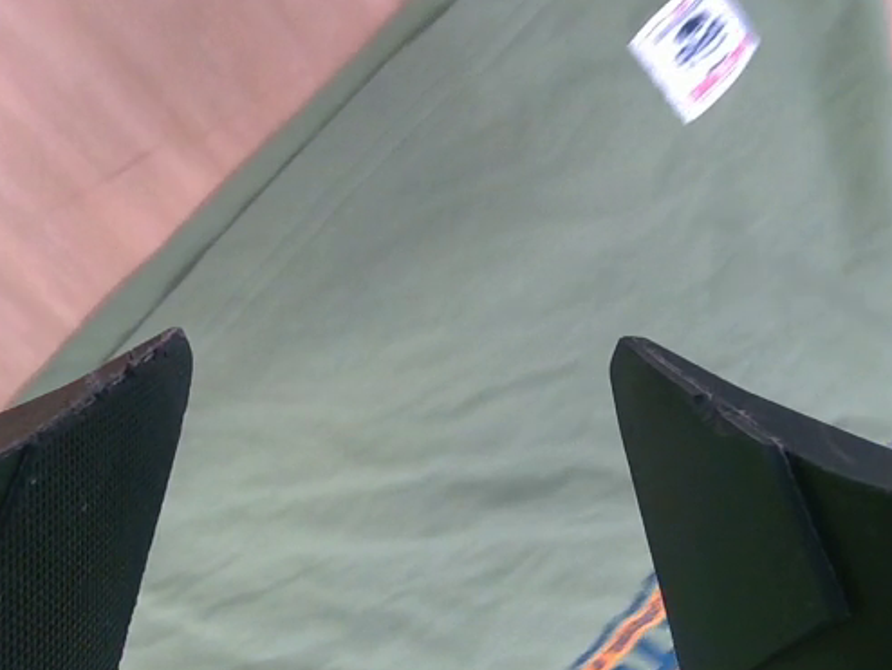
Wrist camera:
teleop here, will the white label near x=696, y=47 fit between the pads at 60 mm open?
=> yes
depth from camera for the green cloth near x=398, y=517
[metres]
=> 0.270 m
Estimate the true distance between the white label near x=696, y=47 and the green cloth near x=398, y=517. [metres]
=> 0.210 m
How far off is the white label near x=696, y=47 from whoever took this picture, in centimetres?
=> 26.4 cm
